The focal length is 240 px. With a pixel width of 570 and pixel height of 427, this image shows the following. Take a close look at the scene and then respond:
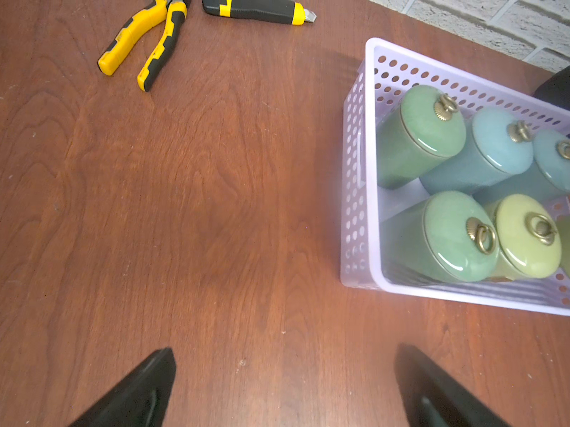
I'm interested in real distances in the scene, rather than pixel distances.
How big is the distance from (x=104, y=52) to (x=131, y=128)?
0.08 meters

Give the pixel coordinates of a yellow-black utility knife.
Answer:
[257,9]

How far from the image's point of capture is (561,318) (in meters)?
0.33

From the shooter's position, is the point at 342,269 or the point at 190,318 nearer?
the point at 190,318

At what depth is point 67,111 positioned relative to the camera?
0.803 ft

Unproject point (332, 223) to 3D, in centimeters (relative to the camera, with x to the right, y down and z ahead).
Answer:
(5.6, 1.2, 28.0)

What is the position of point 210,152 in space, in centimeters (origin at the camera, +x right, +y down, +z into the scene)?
(-8.2, -6.3, 26.9)

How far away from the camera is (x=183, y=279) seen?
22.5 centimetres

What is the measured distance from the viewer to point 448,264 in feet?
0.65

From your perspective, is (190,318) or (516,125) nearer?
(190,318)

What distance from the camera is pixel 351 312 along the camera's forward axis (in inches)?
10.03

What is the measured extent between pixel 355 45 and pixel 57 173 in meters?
0.42

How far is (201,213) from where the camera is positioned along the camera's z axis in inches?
9.71

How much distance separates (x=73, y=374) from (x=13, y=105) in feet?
0.79

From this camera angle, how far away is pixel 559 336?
0.32 meters

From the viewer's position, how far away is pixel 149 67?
262mm

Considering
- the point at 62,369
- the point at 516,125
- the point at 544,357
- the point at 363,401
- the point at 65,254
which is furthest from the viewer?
the point at 544,357

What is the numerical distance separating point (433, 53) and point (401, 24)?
76 mm

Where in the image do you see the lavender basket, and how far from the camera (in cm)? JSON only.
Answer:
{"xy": [367, 147], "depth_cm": 21.9}
